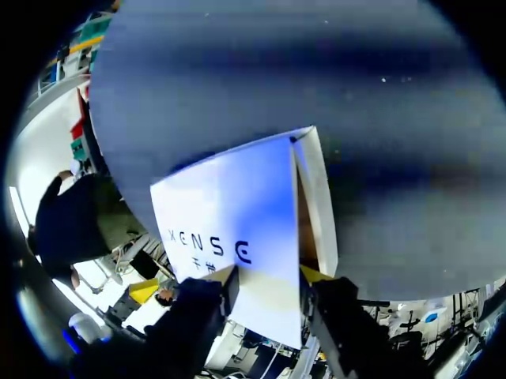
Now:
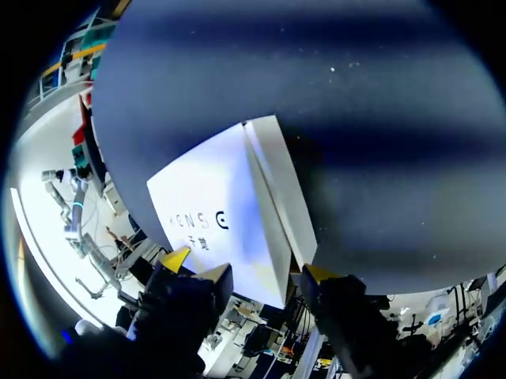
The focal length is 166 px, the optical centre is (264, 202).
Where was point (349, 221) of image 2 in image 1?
[371, 241]
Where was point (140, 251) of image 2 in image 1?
[141, 244]
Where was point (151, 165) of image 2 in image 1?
[157, 167]
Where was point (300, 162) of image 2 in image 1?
[333, 185]
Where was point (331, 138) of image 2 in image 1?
[370, 165]
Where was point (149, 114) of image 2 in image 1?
[153, 113]
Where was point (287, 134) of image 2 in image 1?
[323, 155]
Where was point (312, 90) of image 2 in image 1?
[358, 111]
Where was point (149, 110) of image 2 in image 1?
[154, 110]
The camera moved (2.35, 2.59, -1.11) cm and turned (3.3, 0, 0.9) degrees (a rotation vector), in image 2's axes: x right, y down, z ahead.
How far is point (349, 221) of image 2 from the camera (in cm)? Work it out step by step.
Same point in image 1: (371, 241)
Lens distortion: too large to triangulate
Depth by eye ≈ 14.1 cm
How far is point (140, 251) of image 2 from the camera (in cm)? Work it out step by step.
Same point in image 1: (141, 244)
Lens distortion: too large to triangulate
Depth by eye ≈ 136.7 cm
